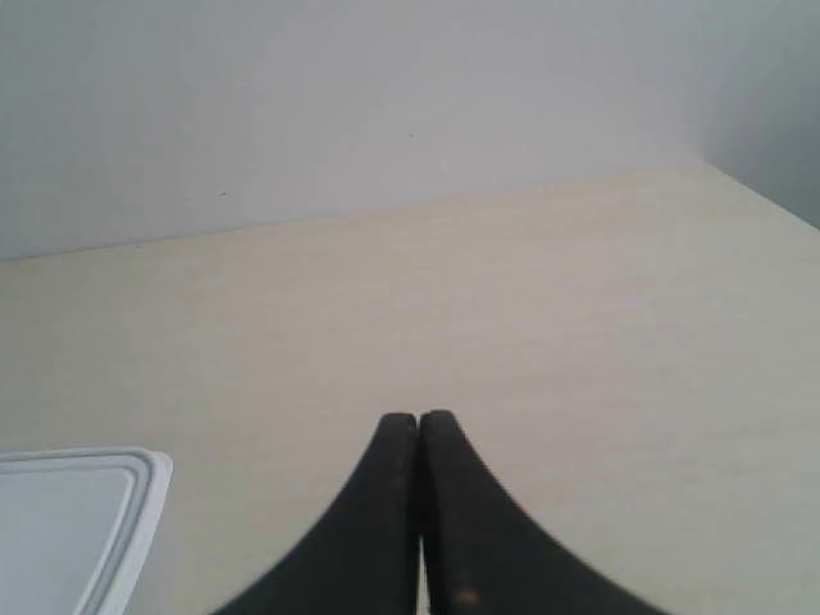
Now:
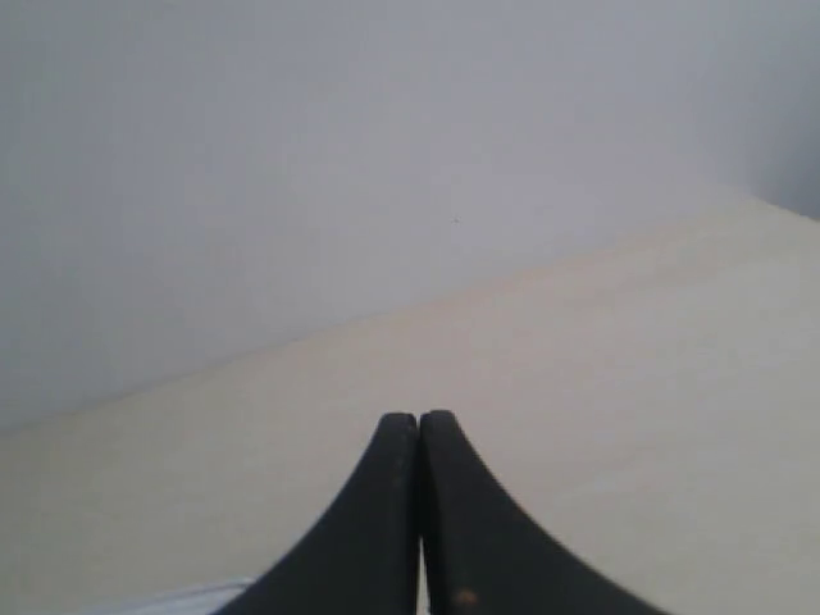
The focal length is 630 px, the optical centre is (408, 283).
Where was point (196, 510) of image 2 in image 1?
[94, 383]
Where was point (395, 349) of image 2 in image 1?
[325, 254]
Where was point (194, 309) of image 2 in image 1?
[113, 177]
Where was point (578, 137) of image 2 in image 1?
[545, 68]
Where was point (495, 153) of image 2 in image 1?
[459, 68]
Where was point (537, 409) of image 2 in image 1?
[459, 331]
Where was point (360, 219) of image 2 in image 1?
[308, 113]
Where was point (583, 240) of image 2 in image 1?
[529, 176]
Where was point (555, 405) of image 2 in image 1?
[477, 329]
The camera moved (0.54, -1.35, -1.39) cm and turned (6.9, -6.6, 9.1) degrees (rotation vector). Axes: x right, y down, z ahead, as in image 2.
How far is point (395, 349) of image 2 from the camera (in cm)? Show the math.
In image 1: (325, 254)
Lens distortion: small
Corrected for the turn = (325, 254) rotated by (-6.9, 6.6, -9.1) degrees = (400, 337)
Disparity in y = 337 - 349 = -12 px
Pixels from centre = 337 - 283 = 54 px
Depth = (focal length * move down - pixels from centre * move ahead) / disparity = (630 * (-1.35) - 54 * (-1.39)) / (-12) = (-850.5 - (-75.06)) / (-12) = -775.44 / (-12) = 64.6 cm
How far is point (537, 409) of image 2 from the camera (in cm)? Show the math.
In image 1: (459, 331)
Lens distortion: small
Corrected for the turn = (459, 331) rotated by (-6.9, 6.6, -9.1) degrees = (548, 395)
Disparity in y = 395 - 409 = -14 px
Pixels from centre = 395 - 283 = 112 px
Depth = (focal length * move down - pixels from centre * move ahead) / disparity = (630 * (-1.35) - 112 * (-1.39)) / (-14) = (-850.5 - (-155.68)) / (-14) = -694.82 / (-14) = 49.6 cm
